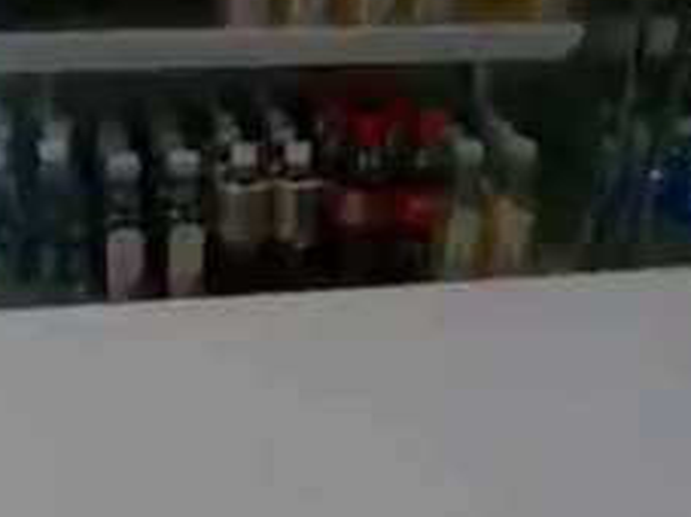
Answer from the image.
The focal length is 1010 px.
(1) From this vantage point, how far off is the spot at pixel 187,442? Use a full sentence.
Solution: The z-distance from the camera to the spot at pixel 187,442 is 344 mm.
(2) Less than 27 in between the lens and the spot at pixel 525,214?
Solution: No
